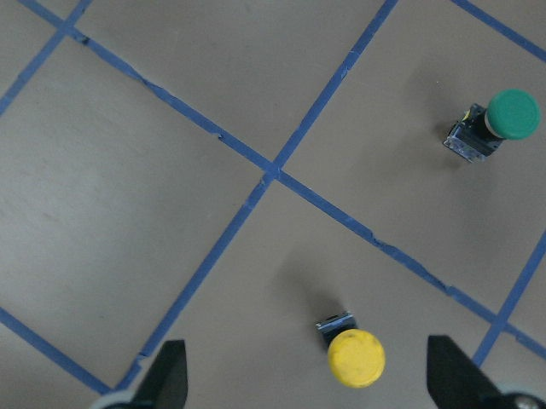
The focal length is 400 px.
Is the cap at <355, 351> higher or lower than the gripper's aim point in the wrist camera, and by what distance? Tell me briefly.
5.7 centimeters down relative to the gripper axis.
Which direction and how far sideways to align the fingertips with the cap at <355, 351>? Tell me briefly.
It's 4.4 centimeters to the right.
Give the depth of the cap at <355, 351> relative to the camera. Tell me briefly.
It's about 27.6 centimeters away.
